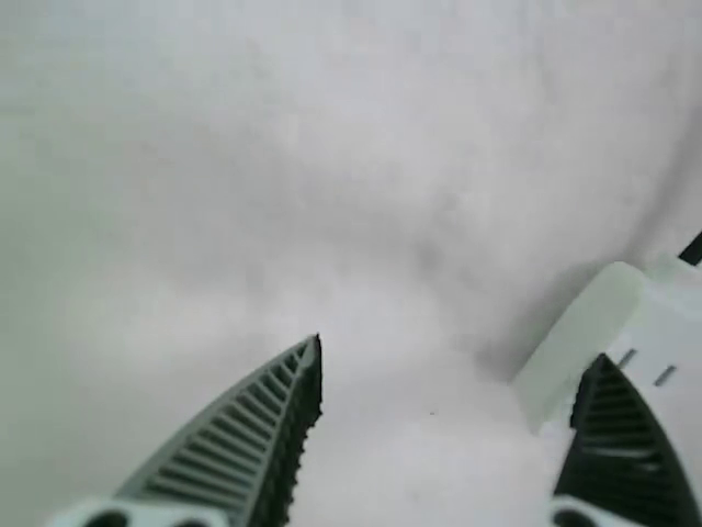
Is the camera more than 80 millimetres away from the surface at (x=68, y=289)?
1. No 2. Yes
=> 2.
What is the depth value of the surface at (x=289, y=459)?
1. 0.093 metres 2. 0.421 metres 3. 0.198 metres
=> 1.
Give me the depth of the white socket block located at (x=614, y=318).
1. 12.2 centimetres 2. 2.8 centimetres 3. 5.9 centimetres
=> 1.
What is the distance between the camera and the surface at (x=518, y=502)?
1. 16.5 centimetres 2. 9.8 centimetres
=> 1.
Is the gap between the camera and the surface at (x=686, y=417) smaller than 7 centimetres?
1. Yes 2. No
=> 2.
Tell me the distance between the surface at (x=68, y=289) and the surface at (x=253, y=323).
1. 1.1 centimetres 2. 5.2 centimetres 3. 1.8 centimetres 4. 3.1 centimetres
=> 2.
